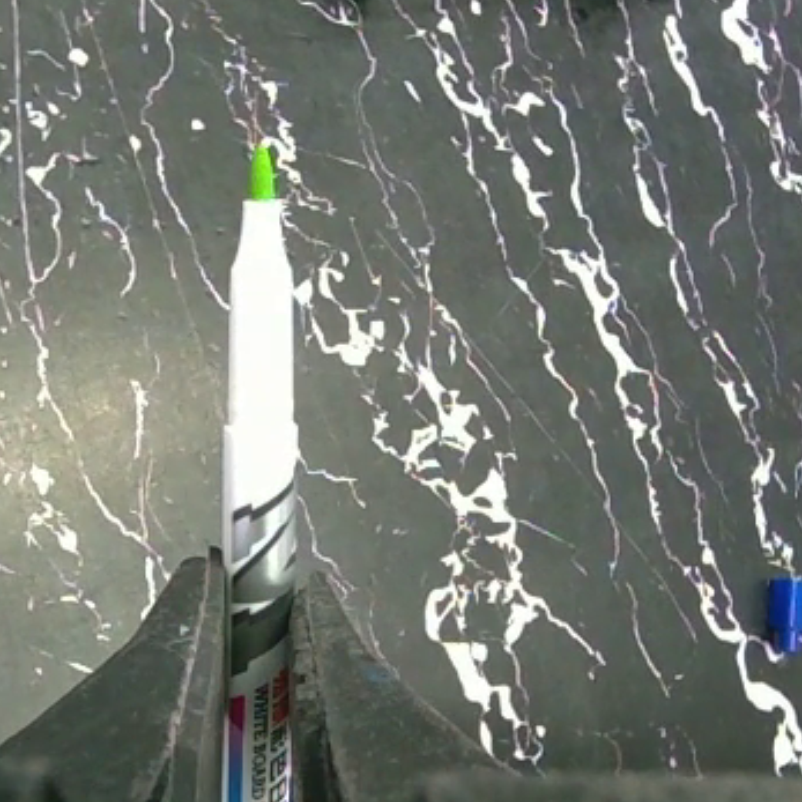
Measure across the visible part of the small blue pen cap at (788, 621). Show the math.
Actual size ≈ 3.5 cm
Edges: (788, 578), (788, 655)
Size in the image = 655 - 578 = 77 px
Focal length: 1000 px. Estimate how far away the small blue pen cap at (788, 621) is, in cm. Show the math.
Depth = focal length * actual size / size in the image = 1000 * 3.5 / 77 = 45.5 cm
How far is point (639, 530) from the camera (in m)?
0.438
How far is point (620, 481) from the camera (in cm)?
43.7
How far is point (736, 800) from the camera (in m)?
0.033
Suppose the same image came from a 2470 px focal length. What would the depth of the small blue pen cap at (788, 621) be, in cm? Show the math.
Depth = focal length * actual size / size in the image = 2470 * 3.5 / 77 = 112.3 cm
